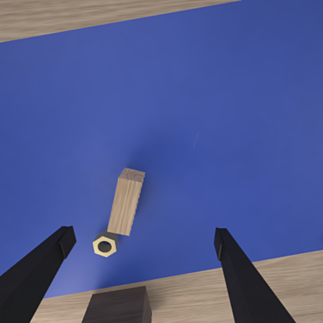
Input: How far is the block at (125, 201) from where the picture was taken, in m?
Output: 0.187 m
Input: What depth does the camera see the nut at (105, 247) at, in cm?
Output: 23.5 cm
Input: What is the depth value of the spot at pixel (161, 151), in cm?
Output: 20.9 cm
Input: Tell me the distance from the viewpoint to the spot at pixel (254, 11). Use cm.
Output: 17.2 cm
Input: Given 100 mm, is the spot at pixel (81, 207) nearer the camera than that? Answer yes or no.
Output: no
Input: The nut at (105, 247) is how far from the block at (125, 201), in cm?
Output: 9.0 cm
